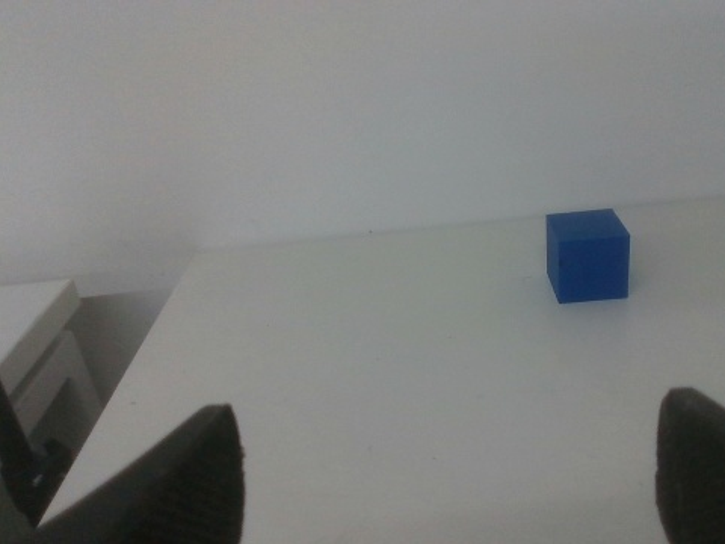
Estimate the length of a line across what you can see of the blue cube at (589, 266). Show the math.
Actual span ≈ 6.6 cm
Endpoints: (585, 212), (592, 300)
Span in the image = √((592 − 585)² + (300 − 212)²) = 88 px
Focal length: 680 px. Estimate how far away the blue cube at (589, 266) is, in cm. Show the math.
Distance = focal length × actual span / span in the image = 680 × 6.6 / 88 = 51.0 cm
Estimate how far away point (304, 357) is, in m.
0.466
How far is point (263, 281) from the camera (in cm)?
57.6
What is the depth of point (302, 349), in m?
0.474
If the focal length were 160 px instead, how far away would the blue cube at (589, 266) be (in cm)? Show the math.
Distance = focal length × actual span / span in the image = 160 × 6.6 / 88 = 12.0 cm
